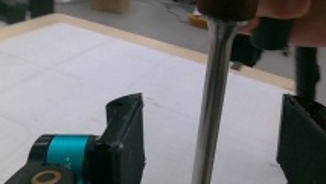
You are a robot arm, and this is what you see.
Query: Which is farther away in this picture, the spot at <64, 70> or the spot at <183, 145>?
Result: the spot at <64, 70>
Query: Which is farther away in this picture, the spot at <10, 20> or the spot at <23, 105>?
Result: the spot at <10, 20>
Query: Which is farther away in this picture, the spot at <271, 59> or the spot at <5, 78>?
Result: the spot at <271, 59>
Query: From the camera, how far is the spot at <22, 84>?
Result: 46.3 centimetres
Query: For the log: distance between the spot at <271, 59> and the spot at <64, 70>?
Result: 231.3 centimetres
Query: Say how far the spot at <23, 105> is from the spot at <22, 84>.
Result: 5.6 centimetres
